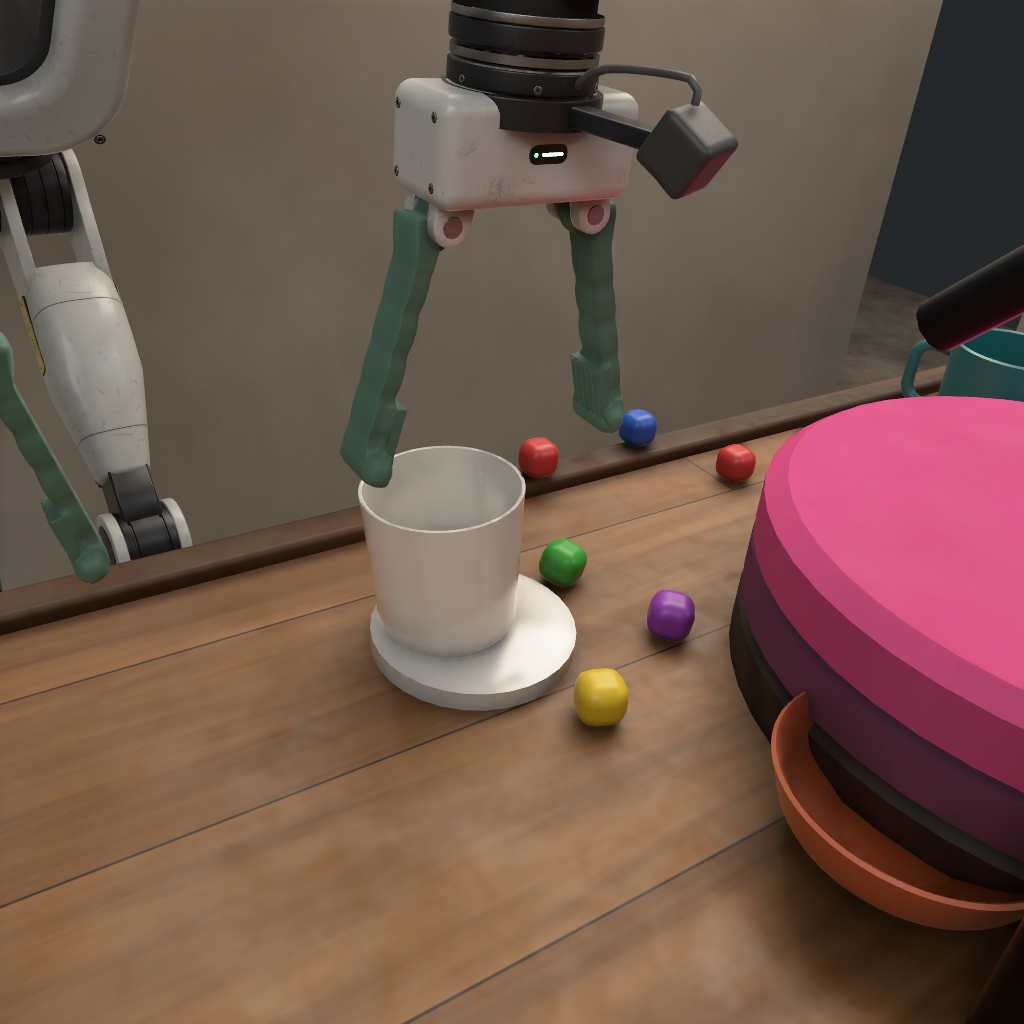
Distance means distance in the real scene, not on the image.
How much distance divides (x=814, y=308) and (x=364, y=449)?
2209mm

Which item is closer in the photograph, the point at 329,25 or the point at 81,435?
the point at 81,435

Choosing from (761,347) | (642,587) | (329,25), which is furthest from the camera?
(761,347)

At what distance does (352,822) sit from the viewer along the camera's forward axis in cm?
45.4

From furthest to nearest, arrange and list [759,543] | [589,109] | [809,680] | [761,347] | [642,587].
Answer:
[761,347] → [642,587] → [759,543] → [809,680] → [589,109]

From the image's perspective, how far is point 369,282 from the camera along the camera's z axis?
1.71 meters

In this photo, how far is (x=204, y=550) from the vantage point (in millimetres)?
616

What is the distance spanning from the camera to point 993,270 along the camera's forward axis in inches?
12.17

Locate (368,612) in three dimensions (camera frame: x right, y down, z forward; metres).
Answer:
(-0.090, 0.063, 0.593)

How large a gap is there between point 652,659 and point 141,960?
0.32 metres

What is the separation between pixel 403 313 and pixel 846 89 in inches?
81.25

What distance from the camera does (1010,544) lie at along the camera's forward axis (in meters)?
0.50

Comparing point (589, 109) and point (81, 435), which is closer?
point (589, 109)

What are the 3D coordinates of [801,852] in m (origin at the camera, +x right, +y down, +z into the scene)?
(0.140, 0.165, 0.459)

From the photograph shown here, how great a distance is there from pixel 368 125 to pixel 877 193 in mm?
1381

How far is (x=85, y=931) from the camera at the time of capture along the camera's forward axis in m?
0.40

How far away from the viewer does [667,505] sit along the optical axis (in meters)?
0.73

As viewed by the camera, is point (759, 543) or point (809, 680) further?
point (759, 543)

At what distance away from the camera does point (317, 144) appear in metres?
1.54

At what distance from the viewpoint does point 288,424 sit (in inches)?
69.19

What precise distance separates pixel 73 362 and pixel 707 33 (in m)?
1.39

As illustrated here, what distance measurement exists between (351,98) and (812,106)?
1094 mm

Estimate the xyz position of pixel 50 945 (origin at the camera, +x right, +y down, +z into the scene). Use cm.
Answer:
(-18.9, 17.8, 39.0)
